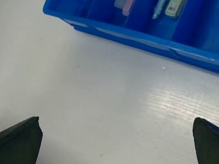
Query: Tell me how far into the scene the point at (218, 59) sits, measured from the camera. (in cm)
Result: approximately 29.2 cm
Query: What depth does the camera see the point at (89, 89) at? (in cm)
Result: approximately 49.4 cm
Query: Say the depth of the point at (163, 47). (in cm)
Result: approximately 36.6 cm
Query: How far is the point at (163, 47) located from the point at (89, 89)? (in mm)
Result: approximately 181 mm
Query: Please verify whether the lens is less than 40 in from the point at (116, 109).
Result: yes
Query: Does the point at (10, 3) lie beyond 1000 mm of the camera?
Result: no
